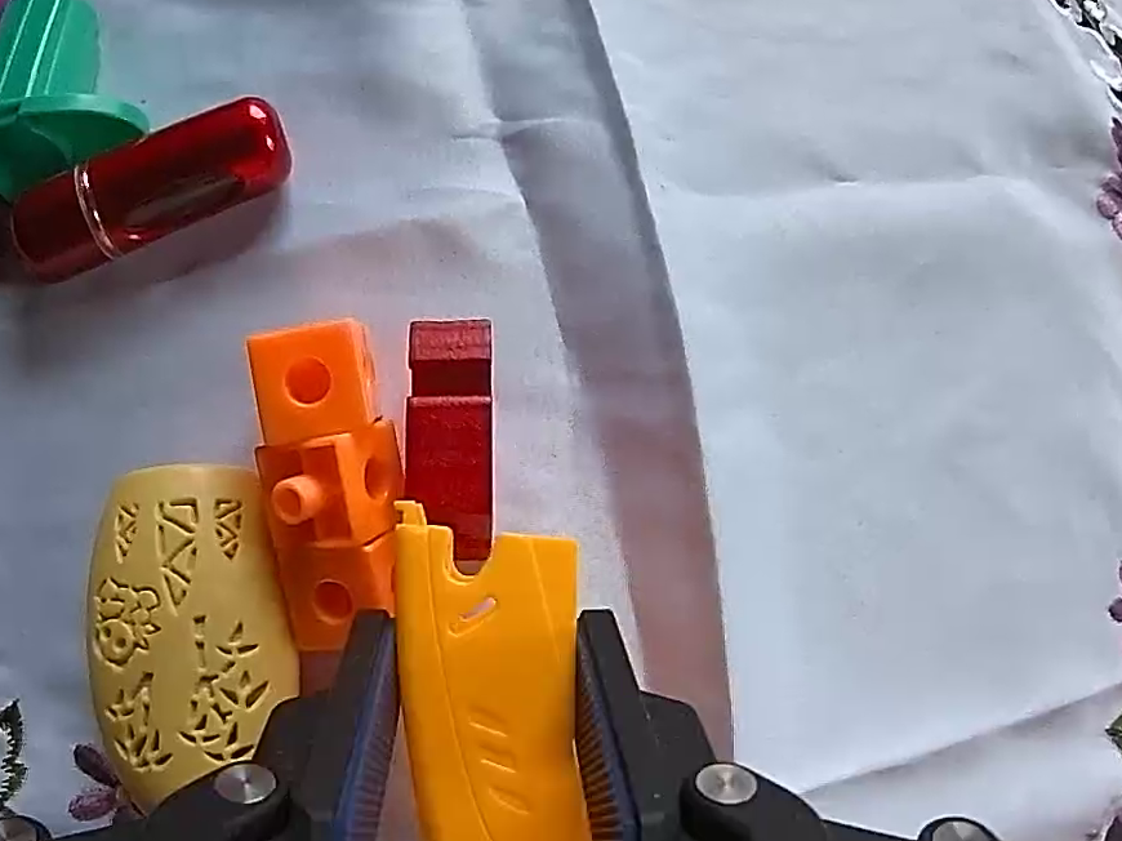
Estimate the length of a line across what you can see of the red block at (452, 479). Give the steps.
Physical size: about 1.5 cm
Edges: (404, 479), (492, 479)
Size in the image = 492 - 404 = 88 px
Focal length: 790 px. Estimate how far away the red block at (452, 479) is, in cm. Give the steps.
Distance = focal length * physical size / size in the image = 790 * 1.5 / 88 = 13.5 cm
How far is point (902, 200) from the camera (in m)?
0.191
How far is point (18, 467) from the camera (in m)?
0.170
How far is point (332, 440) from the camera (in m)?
0.135
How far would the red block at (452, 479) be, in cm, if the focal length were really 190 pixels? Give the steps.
Distance = focal length * physical size / size in the image = 190 * 1.5 / 88 = 3.2 cm
